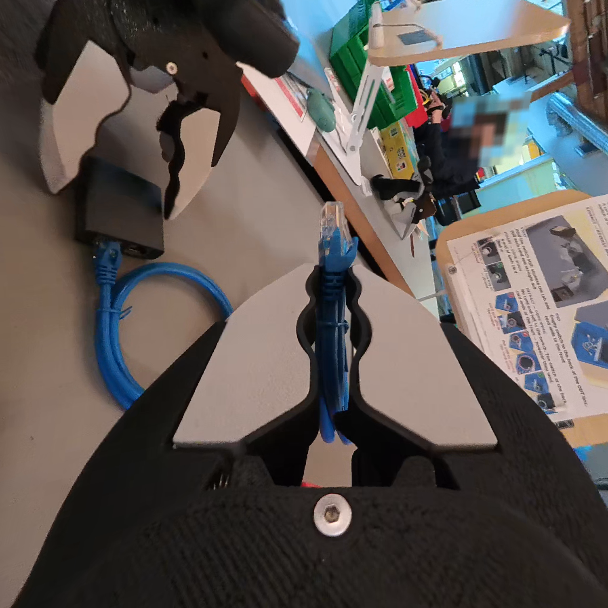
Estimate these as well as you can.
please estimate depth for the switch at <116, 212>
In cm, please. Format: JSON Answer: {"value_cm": 23.3}
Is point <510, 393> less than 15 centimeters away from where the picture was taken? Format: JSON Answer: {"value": true}
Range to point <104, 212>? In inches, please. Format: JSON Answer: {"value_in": 8.9}
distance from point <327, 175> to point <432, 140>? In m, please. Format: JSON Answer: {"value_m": 1.617}
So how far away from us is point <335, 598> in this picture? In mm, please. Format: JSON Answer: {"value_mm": 44}
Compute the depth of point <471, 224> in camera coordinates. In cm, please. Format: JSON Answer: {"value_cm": 47.0}
